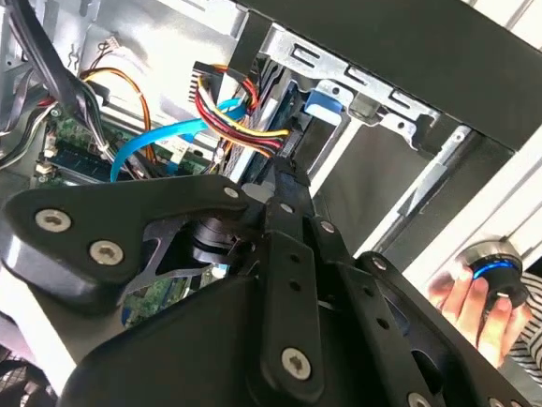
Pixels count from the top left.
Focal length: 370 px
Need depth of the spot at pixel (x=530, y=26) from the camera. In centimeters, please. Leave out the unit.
30.3
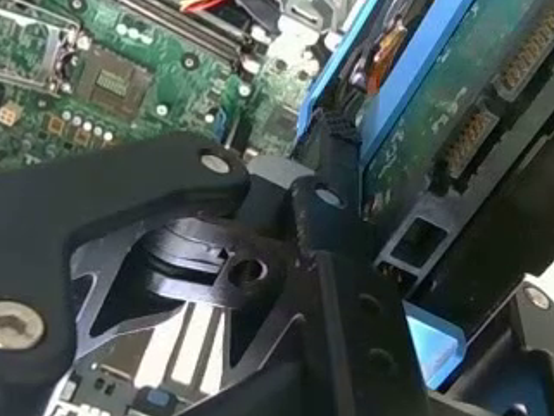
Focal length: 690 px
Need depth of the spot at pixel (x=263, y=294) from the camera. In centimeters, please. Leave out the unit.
10.9
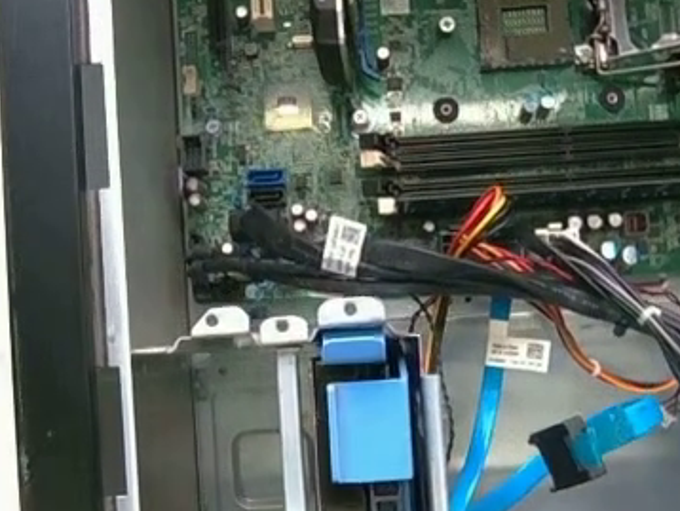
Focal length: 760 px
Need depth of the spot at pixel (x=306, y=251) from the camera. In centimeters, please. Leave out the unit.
27.3
